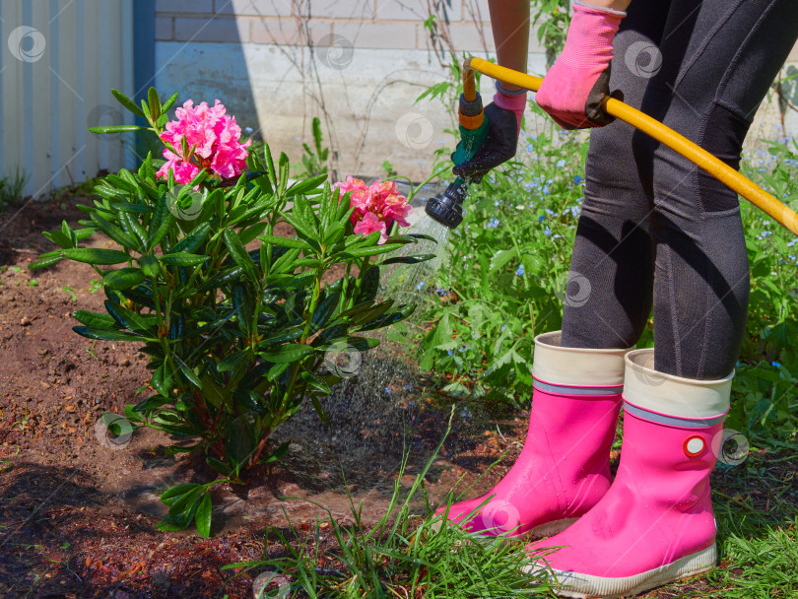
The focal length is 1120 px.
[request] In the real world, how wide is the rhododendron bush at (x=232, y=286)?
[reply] That'd be about 0.49 metres.
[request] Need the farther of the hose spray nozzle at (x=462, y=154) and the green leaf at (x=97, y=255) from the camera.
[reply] The hose spray nozzle is the more distant one.
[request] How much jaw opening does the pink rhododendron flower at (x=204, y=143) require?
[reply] Probably around 0.10 metres.
